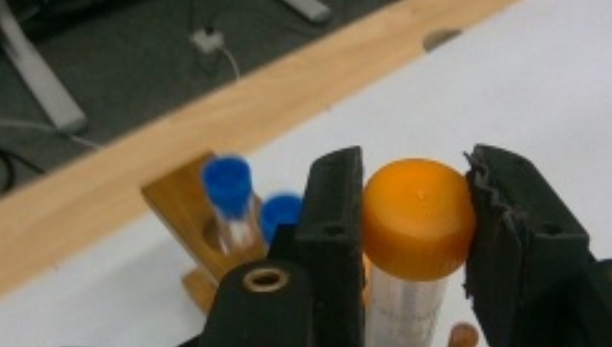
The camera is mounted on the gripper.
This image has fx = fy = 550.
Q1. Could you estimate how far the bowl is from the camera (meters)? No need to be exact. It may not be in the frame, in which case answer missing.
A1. missing

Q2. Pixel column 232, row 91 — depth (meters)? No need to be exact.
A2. 0.45

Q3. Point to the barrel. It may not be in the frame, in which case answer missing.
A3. missing

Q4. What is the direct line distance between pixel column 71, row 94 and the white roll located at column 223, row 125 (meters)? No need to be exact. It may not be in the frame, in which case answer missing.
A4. missing

